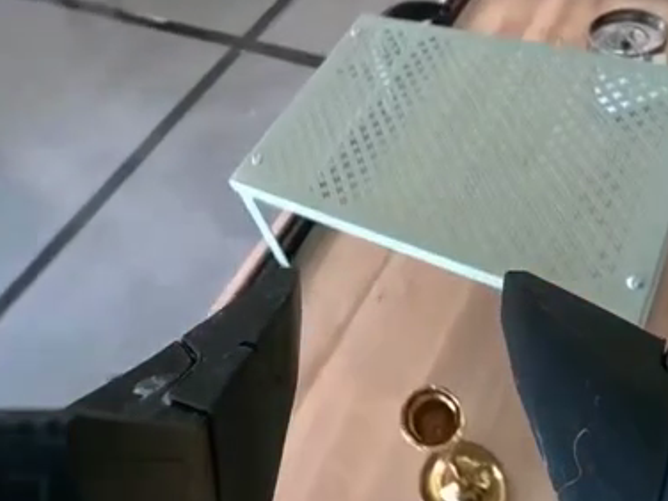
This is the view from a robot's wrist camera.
fingertip aim correction toward the gold holder near (462,471) = Right: 74 mm, down: 288 mm.
the gold holder near (462,471) distance to camera = 444 mm.
